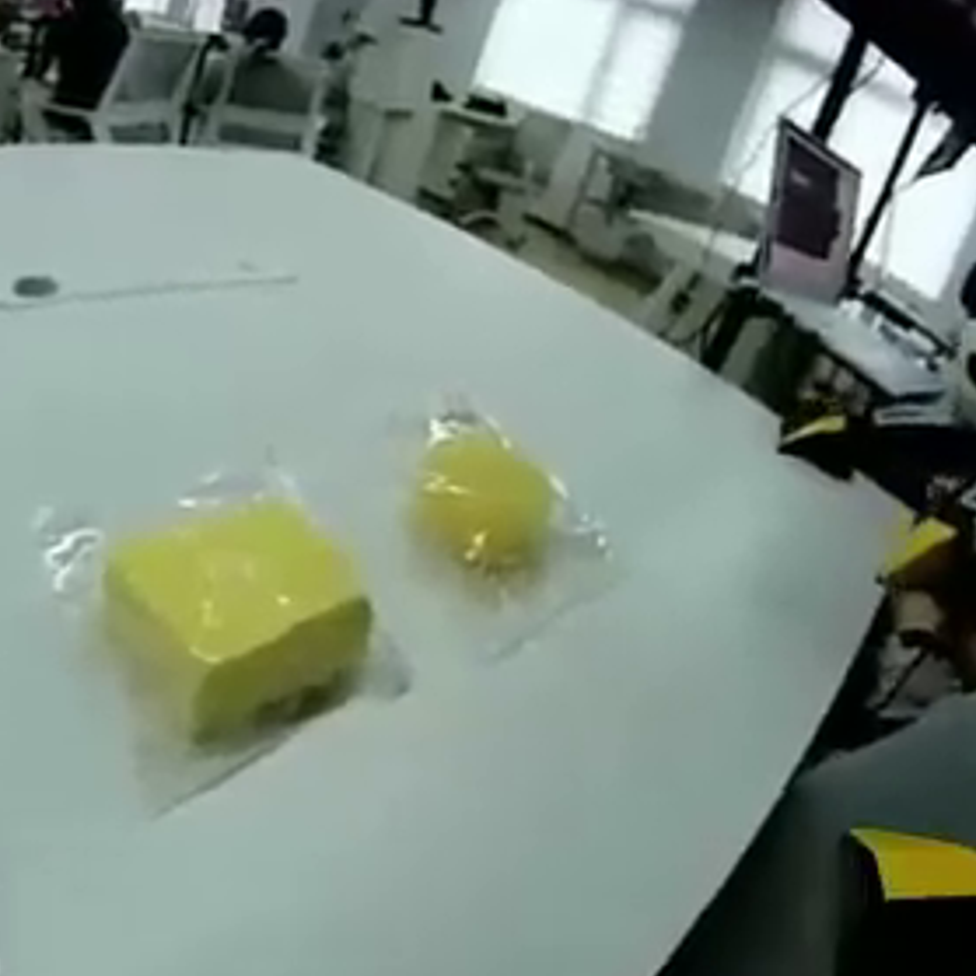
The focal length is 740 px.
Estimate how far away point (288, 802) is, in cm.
24.5
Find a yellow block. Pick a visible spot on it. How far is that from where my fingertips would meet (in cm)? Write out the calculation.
Where the fingertips would meet: pixel (401, 798), depth ≈ 12.4 cm
Yellow block: pixel (236, 606), depth ≈ 26.0 cm
Forward = object depth − fingertip depth = 26.0 − 12.4 = 13.6 cm
Right of the fingertips ≈ -6.2 cm
Down from the fingertips ≈ -1.7 cm
Total distance = √(forward² + right² + down²) = √(13.6² + (-6.2)² + (-1.7)²) = 15.0 cm
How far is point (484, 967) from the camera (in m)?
0.21
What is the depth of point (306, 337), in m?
0.57
